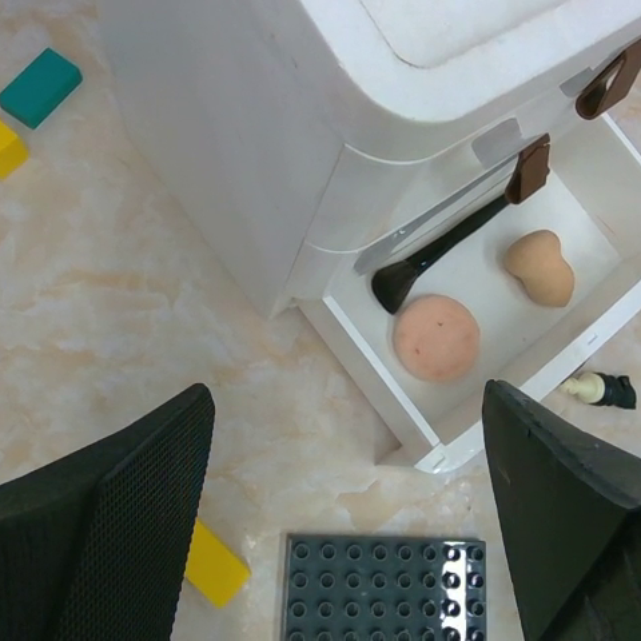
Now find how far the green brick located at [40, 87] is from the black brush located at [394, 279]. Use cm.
26.0 cm.
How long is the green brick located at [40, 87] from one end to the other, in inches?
2.0 in.
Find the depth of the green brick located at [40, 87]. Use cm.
36.8 cm.
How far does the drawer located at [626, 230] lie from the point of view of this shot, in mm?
424 mm.
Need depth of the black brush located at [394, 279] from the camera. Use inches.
15.1 in.
